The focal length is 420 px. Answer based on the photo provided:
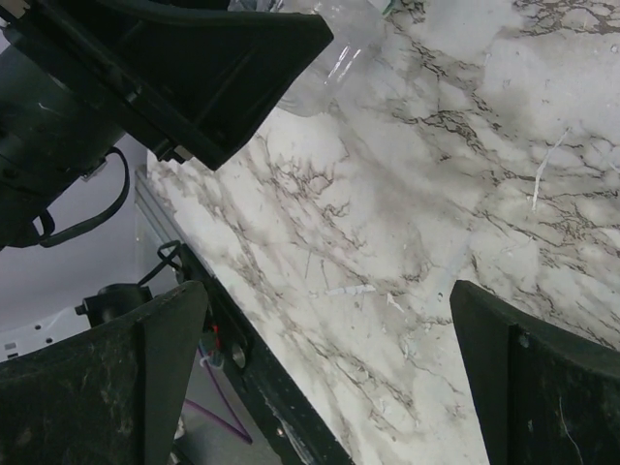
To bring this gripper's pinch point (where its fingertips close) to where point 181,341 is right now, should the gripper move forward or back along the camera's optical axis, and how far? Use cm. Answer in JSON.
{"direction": "back", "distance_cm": 2.0}

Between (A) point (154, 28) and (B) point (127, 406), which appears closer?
(B) point (127, 406)

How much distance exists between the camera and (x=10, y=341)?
1.372 feet

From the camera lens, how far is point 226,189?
474 mm

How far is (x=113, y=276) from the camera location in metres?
0.809

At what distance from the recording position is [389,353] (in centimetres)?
31.2

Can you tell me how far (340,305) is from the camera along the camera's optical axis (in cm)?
34.9

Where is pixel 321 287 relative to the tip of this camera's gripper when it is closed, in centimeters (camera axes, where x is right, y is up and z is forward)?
(0.5, -2.8, 21.6)

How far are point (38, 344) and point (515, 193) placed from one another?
0.445 m

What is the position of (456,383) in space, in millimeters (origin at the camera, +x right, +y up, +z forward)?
(96, -99, 266)

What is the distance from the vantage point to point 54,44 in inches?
6.34

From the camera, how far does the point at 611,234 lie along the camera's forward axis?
178mm

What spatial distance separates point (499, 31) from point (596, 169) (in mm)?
83

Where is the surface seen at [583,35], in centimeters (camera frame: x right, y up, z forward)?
(12.0, 8.6, 17.3)

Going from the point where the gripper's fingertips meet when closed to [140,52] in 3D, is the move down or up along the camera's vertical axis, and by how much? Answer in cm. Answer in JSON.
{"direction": "up", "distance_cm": 8.8}

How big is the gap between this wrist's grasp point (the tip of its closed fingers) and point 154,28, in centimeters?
11.7

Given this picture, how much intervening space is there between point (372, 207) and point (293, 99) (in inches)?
4.02

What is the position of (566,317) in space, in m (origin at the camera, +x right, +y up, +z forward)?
(0.130, -0.043, 0.202)

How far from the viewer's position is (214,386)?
0.618 metres

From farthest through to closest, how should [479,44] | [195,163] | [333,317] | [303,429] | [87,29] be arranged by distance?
[195,163] → [303,429] → [333,317] → [479,44] → [87,29]

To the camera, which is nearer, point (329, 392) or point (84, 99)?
point (84, 99)

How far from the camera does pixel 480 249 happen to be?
23.4 cm

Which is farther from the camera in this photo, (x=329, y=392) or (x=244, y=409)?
(x=244, y=409)

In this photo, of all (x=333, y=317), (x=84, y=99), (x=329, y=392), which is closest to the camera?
(x=84, y=99)

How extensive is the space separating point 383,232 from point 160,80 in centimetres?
17.4

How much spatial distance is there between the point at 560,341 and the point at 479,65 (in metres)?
0.174

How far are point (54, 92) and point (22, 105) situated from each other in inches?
0.58
